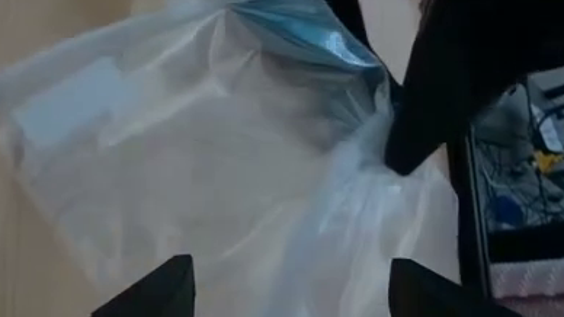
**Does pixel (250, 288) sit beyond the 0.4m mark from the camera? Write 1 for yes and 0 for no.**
0

